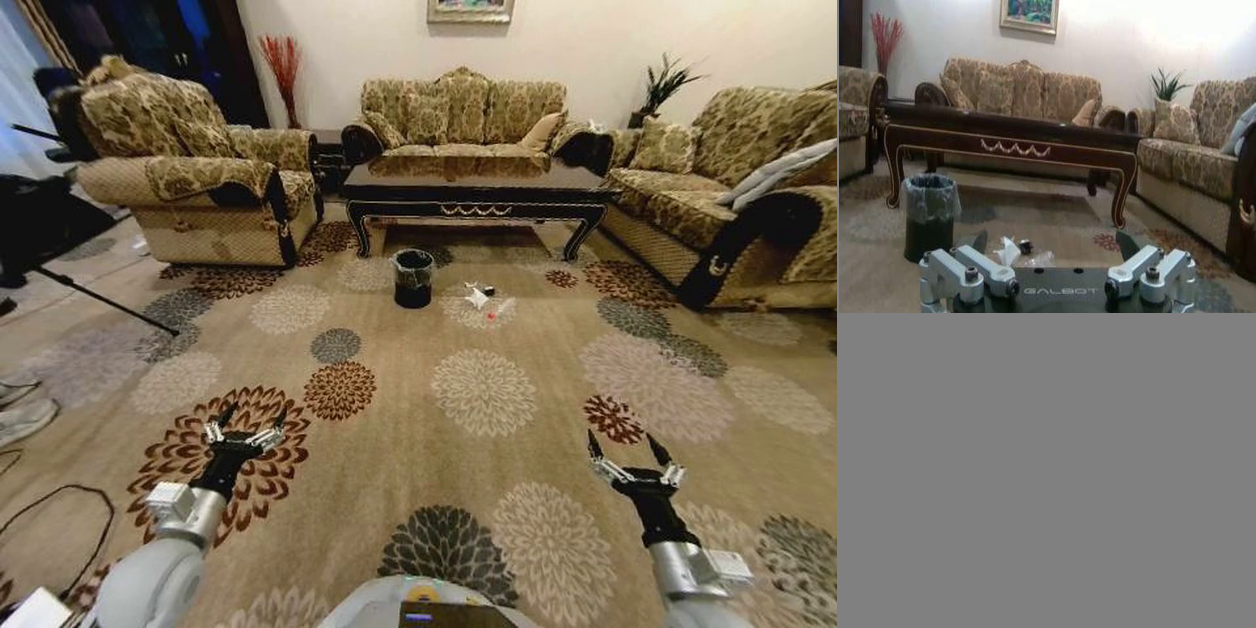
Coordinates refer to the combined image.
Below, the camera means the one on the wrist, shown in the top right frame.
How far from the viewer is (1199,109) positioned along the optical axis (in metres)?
2.623

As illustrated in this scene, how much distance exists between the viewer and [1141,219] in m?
2.080

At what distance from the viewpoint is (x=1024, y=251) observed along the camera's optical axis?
1.353m

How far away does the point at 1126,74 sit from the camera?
3.803 meters

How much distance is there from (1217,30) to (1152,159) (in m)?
2.294

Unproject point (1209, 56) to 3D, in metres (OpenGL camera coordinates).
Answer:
(2.223, 1.025, -3.712)

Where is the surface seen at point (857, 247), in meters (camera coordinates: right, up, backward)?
(-0.881, -0.318, -1.223)

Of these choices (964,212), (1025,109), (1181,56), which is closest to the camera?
(964,212)

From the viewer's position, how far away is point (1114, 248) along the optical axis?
156.2 cm

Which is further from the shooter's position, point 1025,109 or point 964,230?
point 1025,109

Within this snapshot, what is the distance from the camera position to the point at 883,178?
2.164 meters

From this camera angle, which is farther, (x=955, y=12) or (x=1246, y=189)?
(x=955, y=12)

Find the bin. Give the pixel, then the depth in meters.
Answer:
[930, 216], 1.150 meters

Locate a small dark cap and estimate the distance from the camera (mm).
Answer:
(1025, 247), 1356 mm

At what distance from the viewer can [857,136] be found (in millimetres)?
1964

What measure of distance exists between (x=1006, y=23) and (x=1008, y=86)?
744 millimetres

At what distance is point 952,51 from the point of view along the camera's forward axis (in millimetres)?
3507

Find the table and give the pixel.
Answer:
[1011, 139]

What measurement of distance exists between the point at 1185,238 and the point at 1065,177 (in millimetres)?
1336

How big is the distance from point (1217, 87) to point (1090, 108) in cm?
123.2
